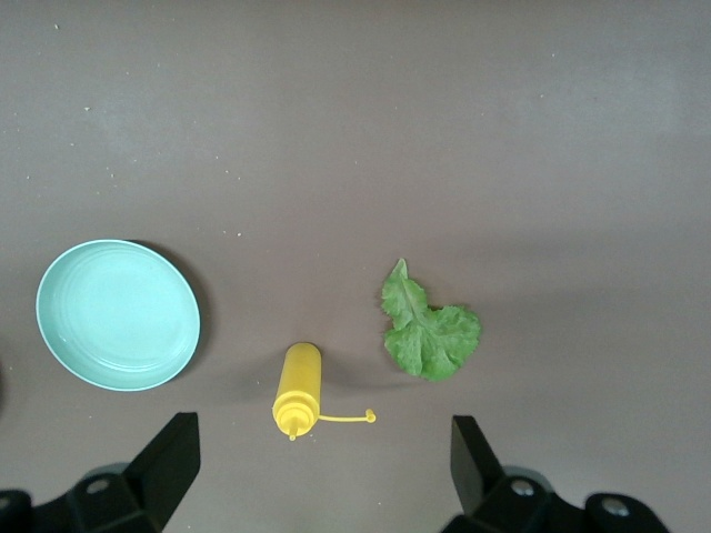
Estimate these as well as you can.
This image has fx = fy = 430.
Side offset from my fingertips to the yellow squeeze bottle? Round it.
Left: 5 centimeters.
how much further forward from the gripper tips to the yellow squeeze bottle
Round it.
26 centimeters.
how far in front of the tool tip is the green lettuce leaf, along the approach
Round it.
39 centimeters.
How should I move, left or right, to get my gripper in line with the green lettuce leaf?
Right.
